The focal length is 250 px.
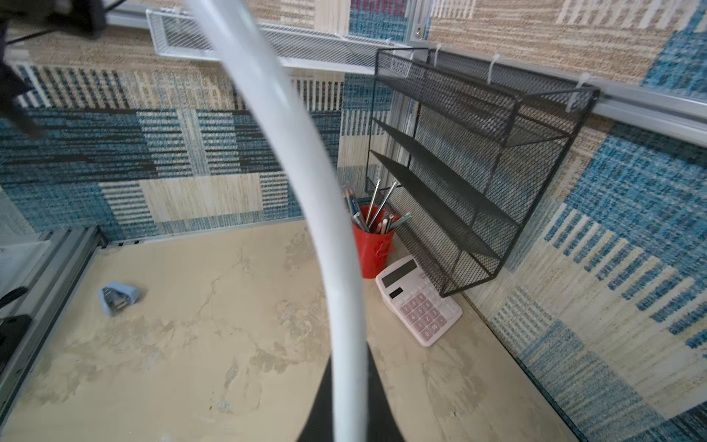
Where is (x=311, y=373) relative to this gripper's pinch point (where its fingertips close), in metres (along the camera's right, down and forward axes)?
(-0.059, 0.172, 0.287)

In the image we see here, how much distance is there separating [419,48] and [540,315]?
501 millimetres

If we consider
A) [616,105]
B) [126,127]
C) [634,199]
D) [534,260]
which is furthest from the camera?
[126,127]

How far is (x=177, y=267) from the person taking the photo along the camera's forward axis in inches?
19.97

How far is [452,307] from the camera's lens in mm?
483

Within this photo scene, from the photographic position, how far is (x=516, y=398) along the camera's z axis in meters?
0.386

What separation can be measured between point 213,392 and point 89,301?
28.9cm

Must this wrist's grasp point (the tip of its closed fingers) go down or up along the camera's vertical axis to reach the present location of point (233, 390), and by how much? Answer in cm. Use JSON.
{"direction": "down", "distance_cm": 17.9}

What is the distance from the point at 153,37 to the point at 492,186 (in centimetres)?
58.5

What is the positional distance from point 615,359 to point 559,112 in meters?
0.309

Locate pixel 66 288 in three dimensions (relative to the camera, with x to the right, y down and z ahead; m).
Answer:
(-0.520, 0.119, 0.456)

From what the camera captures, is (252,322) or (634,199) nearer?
(634,199)

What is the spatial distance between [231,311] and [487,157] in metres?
0.536

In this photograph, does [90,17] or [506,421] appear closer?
[90,17]

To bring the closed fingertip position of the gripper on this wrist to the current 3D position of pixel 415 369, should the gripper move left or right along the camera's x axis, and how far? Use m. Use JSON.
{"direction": "right", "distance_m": 0.107}

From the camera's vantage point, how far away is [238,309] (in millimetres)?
450

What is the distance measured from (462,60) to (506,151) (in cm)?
17.0

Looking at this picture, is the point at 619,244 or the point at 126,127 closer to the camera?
the point at 619,244

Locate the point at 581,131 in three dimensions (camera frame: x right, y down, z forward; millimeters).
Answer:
(308, -108, 329)

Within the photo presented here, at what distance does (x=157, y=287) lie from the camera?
18.46 inches

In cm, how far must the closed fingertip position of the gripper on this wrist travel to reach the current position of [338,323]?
5.1

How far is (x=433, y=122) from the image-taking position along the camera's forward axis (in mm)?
566

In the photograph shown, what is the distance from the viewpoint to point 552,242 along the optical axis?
38.1cm

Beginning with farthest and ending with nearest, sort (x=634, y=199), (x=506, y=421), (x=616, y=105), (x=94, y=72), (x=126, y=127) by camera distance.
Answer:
(x=126, y=127)
(x=94, y=72)
(x=506, y=421)
(x=634, y=199)
(x=616, y=105)

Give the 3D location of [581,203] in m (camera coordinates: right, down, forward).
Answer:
(0.319, -0.020, 0.341)

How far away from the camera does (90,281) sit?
46.3cm

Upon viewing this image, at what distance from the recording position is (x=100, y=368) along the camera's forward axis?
35.9cm
